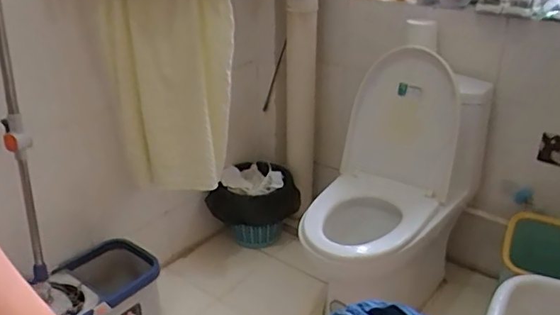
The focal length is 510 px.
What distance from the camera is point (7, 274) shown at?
0.285 metres

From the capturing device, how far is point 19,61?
1449 millimetres

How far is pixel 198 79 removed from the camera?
1.522 meters

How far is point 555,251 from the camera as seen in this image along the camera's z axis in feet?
4.966

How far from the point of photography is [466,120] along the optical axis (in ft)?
5.055

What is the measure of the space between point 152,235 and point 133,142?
0.432 metres

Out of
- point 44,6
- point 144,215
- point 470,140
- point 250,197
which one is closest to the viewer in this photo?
point 44,6

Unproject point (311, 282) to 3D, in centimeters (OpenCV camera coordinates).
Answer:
(11.3, 44.6, 181.8)

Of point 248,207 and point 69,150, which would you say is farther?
point 248,207

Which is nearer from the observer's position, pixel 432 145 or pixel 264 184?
pixel 432 145

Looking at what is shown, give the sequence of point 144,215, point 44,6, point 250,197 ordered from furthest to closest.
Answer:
point 250,197, point 144,215, point 44,6

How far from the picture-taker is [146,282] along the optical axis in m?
1.617

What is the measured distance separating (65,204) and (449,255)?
139.0cm

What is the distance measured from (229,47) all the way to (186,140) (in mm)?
308

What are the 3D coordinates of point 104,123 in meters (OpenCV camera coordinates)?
(-0.535, -0.105, 1.558)

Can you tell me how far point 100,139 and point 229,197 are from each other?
0.595 meters

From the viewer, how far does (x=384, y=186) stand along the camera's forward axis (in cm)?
163.9

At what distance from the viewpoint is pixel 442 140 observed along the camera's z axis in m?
1.655

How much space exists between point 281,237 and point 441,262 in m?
0.682

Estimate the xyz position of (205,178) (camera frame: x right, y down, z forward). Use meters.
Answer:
(-0.233, 0.066, 1.603)

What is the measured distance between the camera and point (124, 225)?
65.94 inches

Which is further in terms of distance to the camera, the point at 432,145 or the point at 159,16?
the point at 432,145

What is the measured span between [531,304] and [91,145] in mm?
1292
